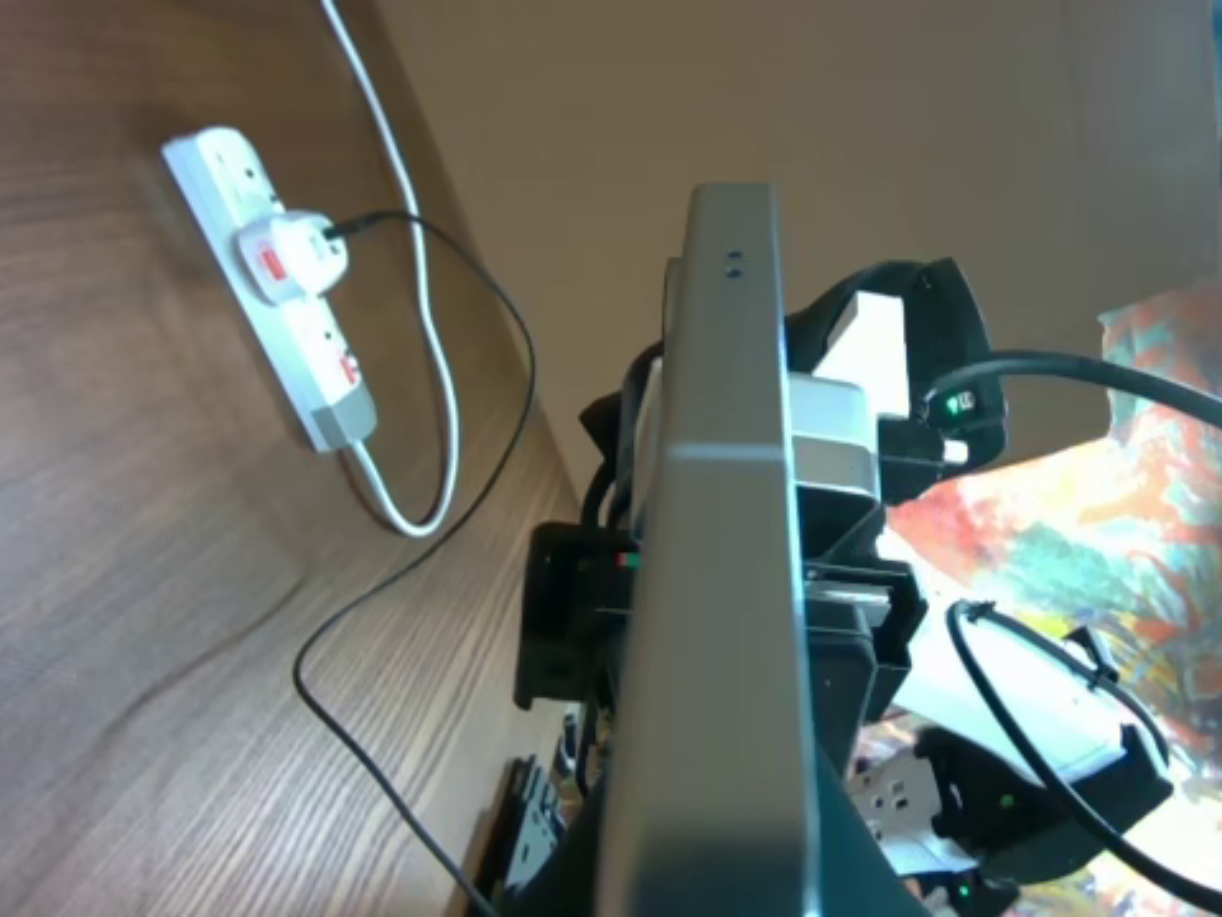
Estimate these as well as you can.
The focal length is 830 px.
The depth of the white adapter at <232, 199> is 480 mm.
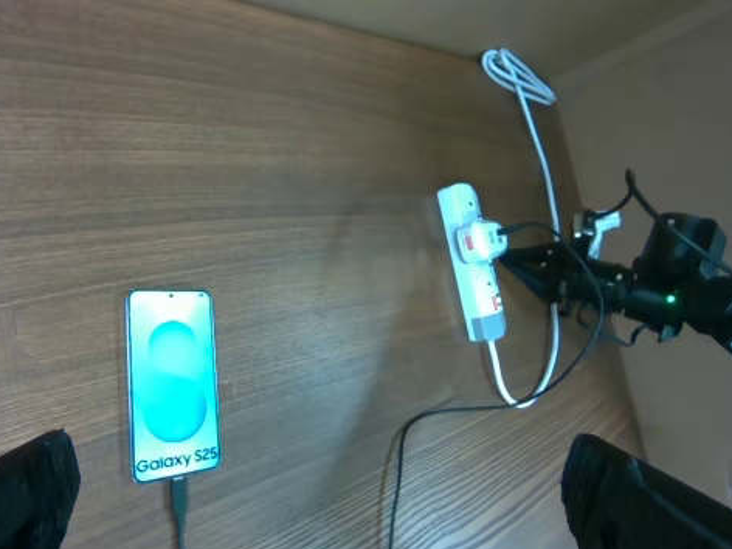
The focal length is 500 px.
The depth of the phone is 390 mm.
